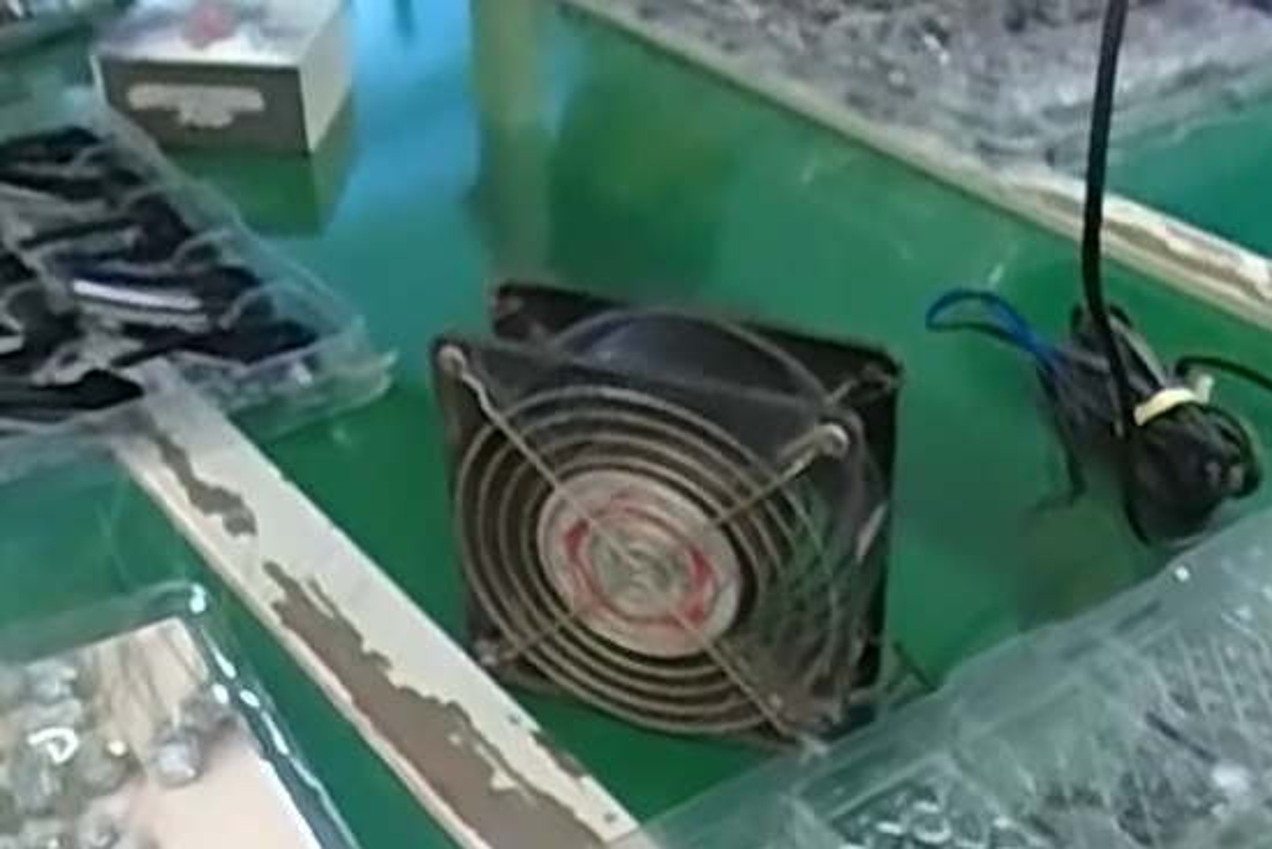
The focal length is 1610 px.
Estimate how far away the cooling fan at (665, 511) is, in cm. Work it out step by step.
Endpoints: (449, 500), (892, 500)
Real size ≈ 12.4 cm
Size in pixels = 892 - 449 = 443 px
Depth = focal length × real size / size in pixels = 1610 × 12.4 / 443 = 45.1 cm
